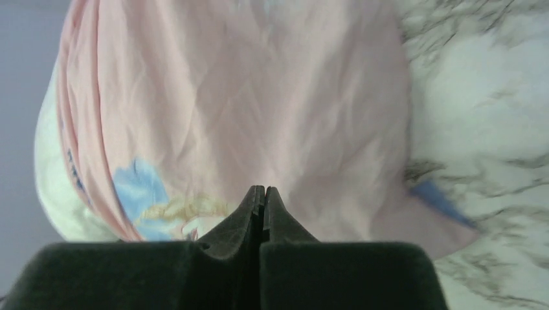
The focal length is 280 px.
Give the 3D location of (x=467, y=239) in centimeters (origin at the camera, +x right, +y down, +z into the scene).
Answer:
(16.1, 7.0, 23.4)

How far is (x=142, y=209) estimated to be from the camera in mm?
244

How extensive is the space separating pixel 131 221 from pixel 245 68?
0.173 metres

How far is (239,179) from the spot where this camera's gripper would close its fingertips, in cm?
9.0

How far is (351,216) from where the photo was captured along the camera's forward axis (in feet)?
0.815

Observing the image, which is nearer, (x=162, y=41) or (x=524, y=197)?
(x=524, y=197)

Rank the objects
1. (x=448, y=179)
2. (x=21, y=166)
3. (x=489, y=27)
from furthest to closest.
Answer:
(x=21, y=166), (x=448, y=179), (x=489, y=27)

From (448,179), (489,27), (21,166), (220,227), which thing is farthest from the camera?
(21,166)

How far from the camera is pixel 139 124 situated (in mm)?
248

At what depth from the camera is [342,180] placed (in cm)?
24.9

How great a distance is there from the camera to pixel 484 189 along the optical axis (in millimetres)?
220

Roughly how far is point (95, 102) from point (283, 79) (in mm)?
181

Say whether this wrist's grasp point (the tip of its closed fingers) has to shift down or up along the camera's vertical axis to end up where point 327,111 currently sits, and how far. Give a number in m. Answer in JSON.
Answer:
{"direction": "up", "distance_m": 0.058}

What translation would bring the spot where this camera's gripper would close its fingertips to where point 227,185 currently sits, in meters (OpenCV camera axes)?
(-0.035, 0.005, 0.084)

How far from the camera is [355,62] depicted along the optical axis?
0.244 meters

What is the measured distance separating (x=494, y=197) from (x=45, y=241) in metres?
0.934

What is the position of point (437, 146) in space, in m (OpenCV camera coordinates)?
(0.138, -0.009, 0.239)

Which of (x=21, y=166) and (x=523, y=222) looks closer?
(x=523, y=222)

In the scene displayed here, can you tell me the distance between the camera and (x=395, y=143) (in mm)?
248

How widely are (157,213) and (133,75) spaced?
0.126 metres

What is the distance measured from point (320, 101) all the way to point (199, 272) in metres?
0.223

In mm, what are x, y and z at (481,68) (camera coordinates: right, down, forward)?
(153, -66, 207)

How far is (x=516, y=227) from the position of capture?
210 mm

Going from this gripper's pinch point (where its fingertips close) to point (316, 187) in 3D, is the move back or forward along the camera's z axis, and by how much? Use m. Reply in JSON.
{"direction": "forward", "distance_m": 0.098}

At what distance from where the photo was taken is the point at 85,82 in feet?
0.895

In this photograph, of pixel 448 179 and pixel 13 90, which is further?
pixel 13 90

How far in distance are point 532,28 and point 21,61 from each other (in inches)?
39.57
